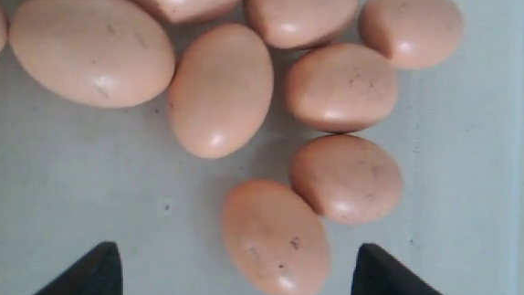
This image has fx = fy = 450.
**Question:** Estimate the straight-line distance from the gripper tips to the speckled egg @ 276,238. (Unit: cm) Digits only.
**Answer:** 6.5

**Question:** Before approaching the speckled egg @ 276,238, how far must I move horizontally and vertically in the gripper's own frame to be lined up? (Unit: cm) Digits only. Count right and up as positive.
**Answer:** 1.5, -2.4

